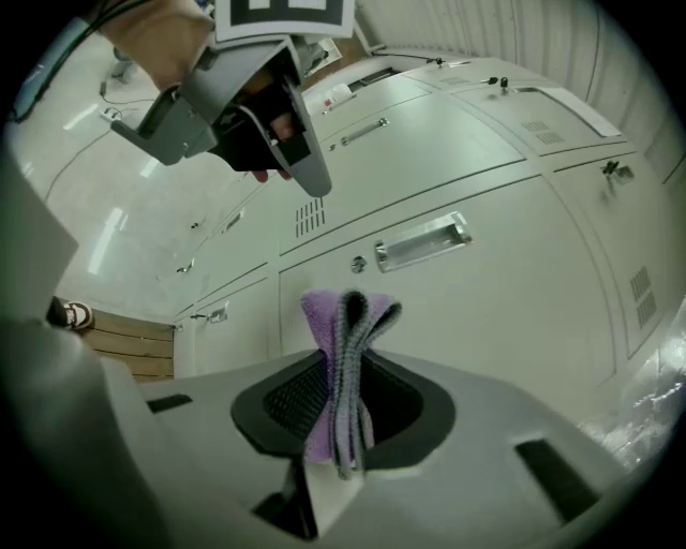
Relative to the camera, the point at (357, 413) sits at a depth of 7.9 cm.
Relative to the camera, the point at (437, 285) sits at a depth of 15.0 cm.
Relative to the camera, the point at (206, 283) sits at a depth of 42.0 cm.
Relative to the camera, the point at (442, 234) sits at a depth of 16.1 cm.
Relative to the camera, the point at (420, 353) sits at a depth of 13.9 cm.
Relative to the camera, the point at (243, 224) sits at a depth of 39.0 cm.
